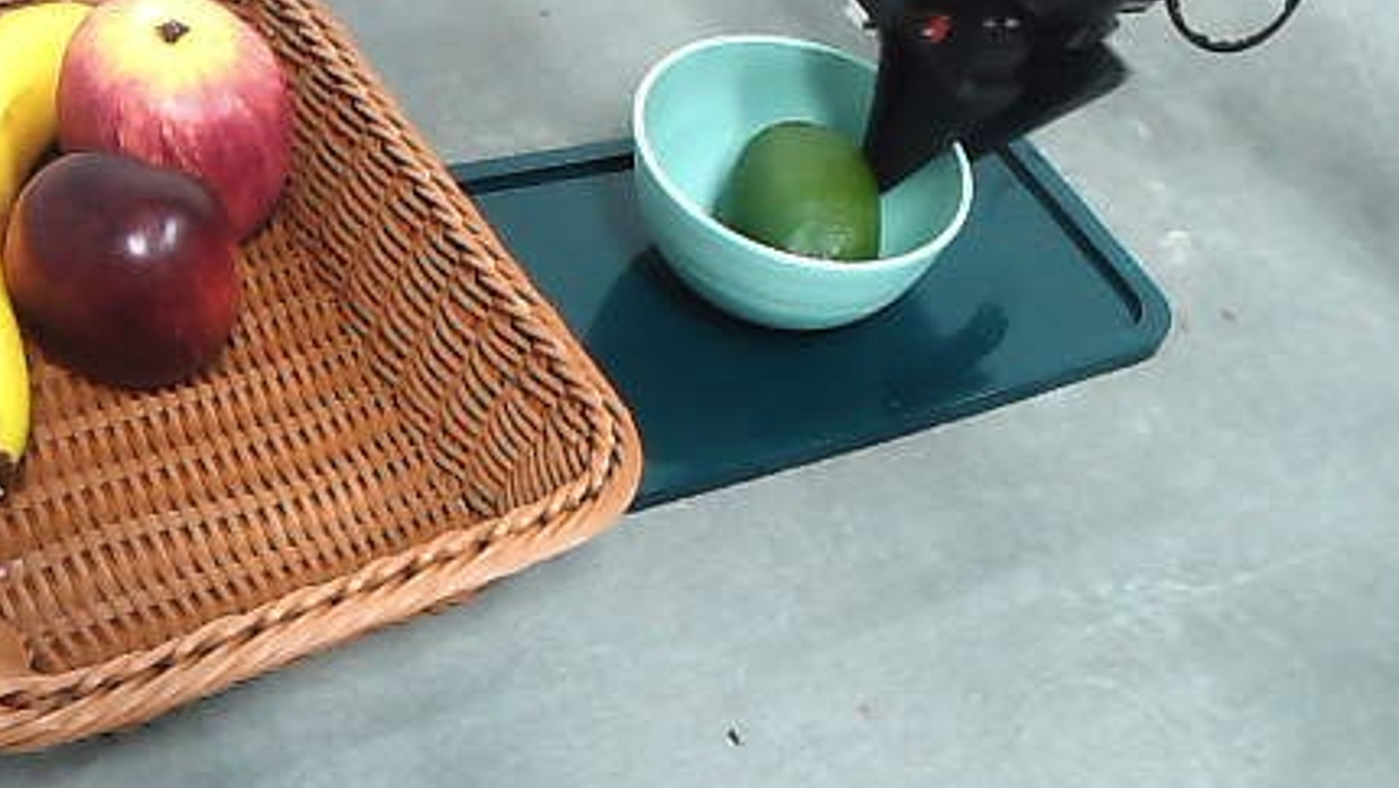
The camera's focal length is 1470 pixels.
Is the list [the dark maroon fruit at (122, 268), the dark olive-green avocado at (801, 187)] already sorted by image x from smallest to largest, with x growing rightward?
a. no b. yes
b.
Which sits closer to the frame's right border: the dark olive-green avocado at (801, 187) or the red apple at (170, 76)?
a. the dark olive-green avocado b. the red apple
a.
